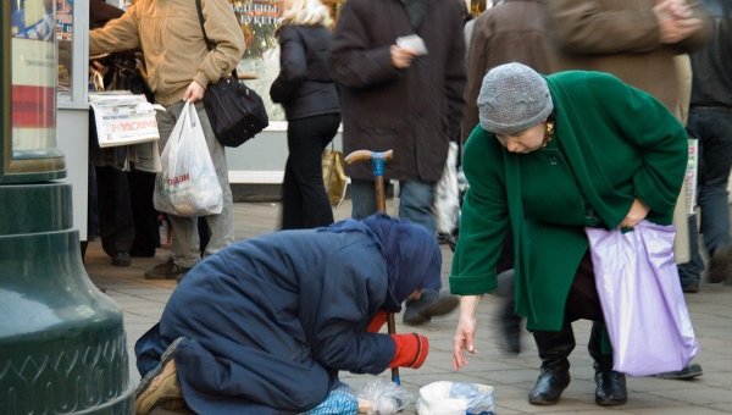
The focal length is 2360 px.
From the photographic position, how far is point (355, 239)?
7728 millimetres

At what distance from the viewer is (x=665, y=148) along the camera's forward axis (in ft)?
25.7

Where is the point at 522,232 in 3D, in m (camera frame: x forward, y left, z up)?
(7.99, -0.53, -0.08)

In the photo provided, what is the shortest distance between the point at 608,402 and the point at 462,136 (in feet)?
11.9

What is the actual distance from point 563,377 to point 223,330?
53.5 inches

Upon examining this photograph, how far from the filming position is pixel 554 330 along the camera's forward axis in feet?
26.2

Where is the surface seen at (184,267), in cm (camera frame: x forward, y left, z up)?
(1319, 101, -34)

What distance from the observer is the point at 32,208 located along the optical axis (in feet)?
16.3

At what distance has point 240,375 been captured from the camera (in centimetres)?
765

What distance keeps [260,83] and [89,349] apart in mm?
16806

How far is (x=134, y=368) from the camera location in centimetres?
896

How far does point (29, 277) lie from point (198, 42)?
810cm

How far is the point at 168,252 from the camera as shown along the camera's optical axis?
15.8 meters

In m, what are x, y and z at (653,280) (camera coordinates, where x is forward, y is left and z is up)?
(7.90, -0.96, -0.24)

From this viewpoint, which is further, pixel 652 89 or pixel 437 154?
pixel 437 154

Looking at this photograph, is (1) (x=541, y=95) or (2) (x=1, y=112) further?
(1) (x=541, y=95)

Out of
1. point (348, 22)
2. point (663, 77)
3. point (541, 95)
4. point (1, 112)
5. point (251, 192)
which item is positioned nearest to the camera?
point (1, 112)

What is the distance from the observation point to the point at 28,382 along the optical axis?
4.83m

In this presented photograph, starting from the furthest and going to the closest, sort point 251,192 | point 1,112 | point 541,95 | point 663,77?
point 251,192 > point 663,77 > point 541,95 > point 1,112

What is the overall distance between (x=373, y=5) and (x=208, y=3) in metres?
2.13

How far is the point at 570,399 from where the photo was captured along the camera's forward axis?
8.50 m

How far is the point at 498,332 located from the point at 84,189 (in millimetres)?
3622

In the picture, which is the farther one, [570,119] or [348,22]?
[348,22]
